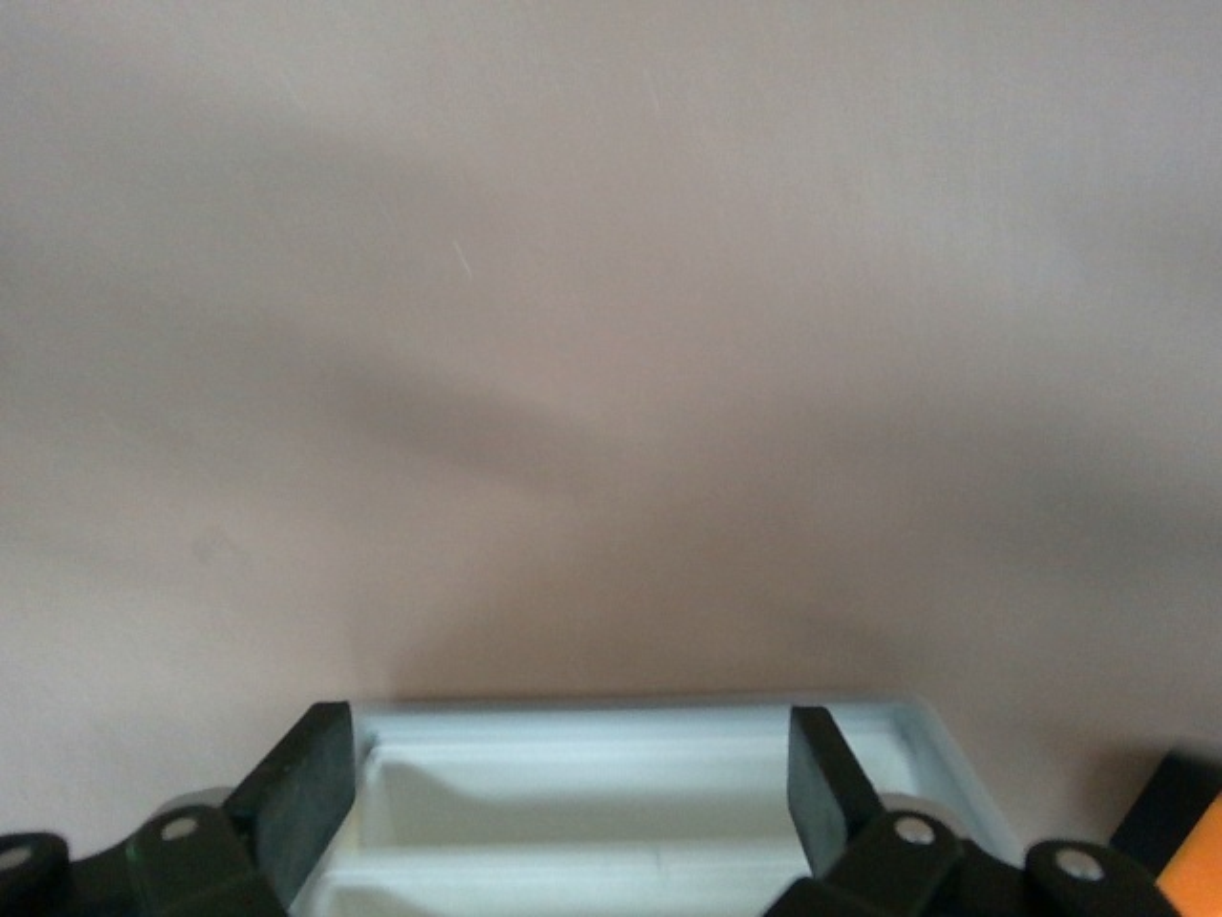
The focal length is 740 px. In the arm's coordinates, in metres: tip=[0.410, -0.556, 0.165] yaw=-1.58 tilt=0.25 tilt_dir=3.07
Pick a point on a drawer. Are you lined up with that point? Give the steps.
Drawer: at (650, 772)
Spot straight below the gripper: (598, 475)
Gap right in the picture ≈ 0.022 m
Gap up in the picture ≈ -0.148 m
Picture right, in the arm's axes = (cos(yaw), sin(yaw)) = (cos(-1.58), sin(-1.58)) = (-0.009, -1.000)
Picture up, in the arm's axes = (-sin(yaw), cos(yaw)) = (1.000, -0.009)
Move = gap right · picture right + gap up · picture up = 0.022 · (-0.009, -1.000) + (-0.148) · (1.000, -0.009) = (-0.148, -0.021) m
Target = tip + move = (0.410, -0.556) + (-0.148, -0.021) = (0.262, -0.577) m
Distance to move = √((-0.148)² + (-0.021)²) = 0.149 m
Lined up (within 0.02 m)? 0.149 ≥ 0.02, so no
